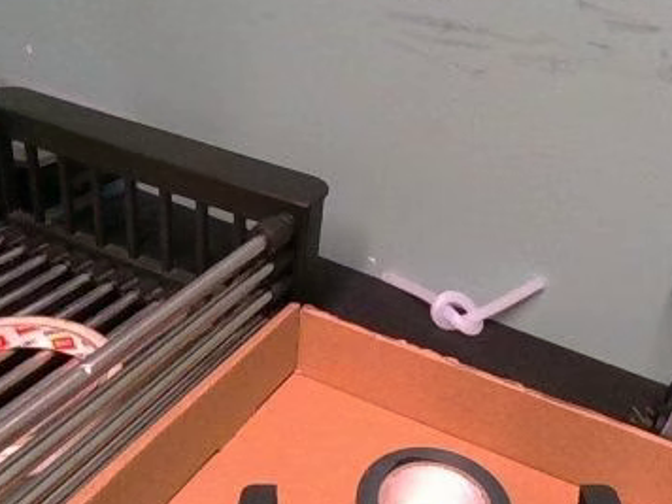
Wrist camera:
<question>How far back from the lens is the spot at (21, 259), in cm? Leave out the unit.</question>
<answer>44.2</answer>
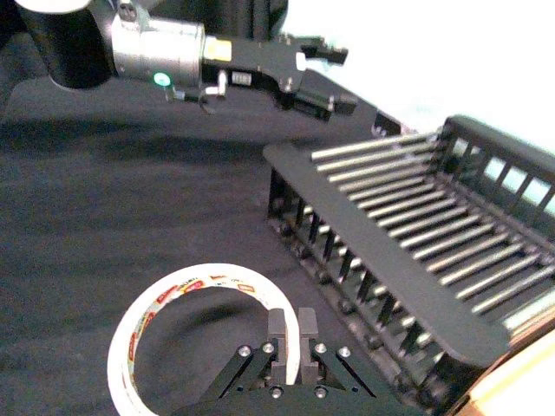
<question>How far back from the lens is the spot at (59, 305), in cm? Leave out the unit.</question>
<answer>25.2</answer>
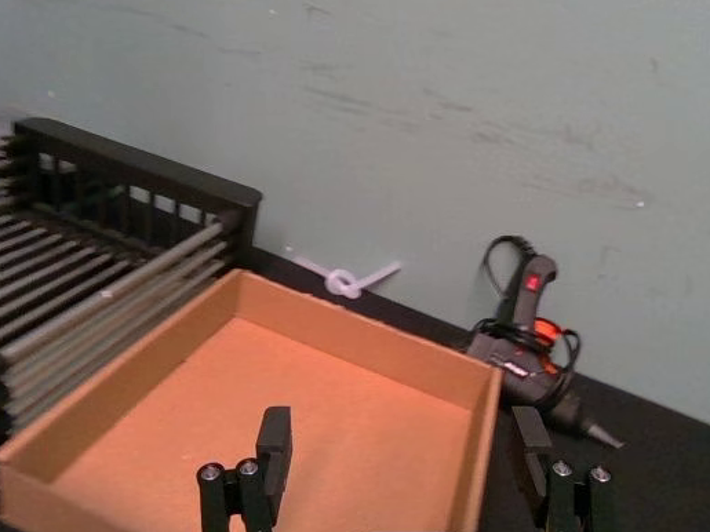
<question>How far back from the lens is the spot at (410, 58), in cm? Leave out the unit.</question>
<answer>41.0</answer>
